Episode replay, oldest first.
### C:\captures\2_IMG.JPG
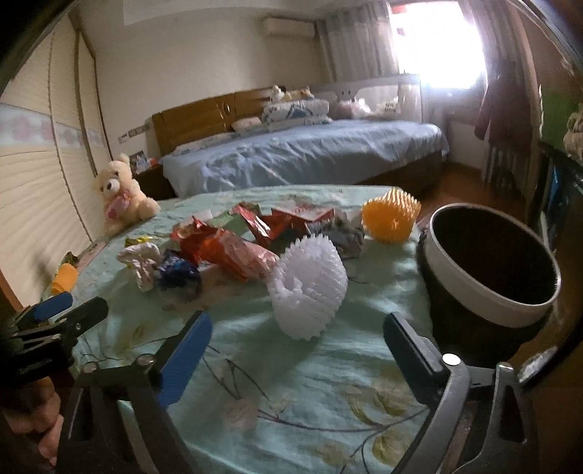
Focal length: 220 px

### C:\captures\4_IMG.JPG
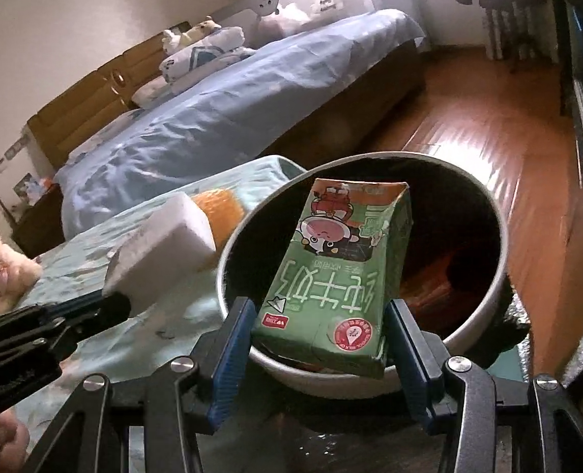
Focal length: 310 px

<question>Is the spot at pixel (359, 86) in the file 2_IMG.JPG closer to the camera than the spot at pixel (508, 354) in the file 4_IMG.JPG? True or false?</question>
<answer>False.</answer>
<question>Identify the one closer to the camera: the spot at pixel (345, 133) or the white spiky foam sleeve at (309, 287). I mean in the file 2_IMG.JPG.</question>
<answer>The white spiky foam sleeve at (309, 287).</answer>
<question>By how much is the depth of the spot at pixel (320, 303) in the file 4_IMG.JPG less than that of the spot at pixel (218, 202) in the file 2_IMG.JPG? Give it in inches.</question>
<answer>15 inches.</answer>
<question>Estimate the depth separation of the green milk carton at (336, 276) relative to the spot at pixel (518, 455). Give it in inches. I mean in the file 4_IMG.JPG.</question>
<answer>3 inches.</answer>
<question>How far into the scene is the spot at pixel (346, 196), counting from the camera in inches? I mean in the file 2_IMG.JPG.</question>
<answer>16 inches.</answer>
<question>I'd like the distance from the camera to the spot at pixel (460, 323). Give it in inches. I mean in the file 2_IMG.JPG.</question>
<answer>6 inches.</answer>
